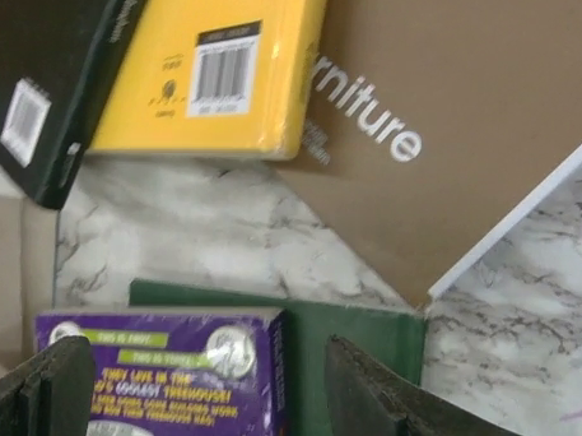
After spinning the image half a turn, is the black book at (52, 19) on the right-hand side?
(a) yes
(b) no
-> (a) yes
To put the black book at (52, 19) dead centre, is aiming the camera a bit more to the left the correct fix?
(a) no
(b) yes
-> (b) yes
